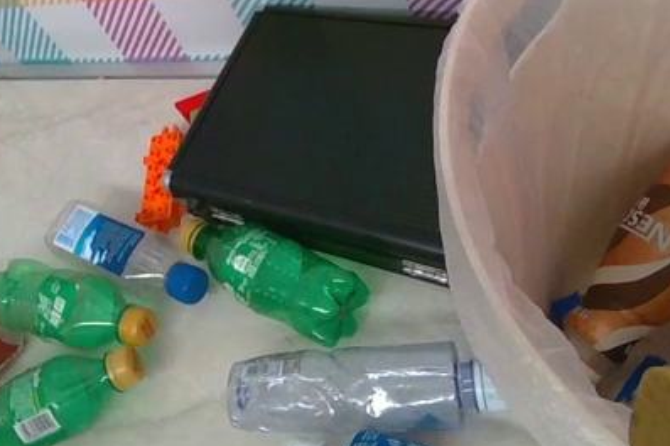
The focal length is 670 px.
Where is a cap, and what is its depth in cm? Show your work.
Pixel: (184, 282)
Endpoints: (166, 272), (205, 292)
Apparent size = √((205 - 166)² + (292 - 272)²) = 44 px
True size ≈ 3.5 cm
Depth = focal length · true size / apparent size = 670 · 3.5 / 44 = 53.3 cm
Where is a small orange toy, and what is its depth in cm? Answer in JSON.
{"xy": [161, 215], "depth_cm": 59.0}
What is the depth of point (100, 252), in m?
0.545
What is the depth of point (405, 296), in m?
0.492
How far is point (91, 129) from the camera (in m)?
0.715
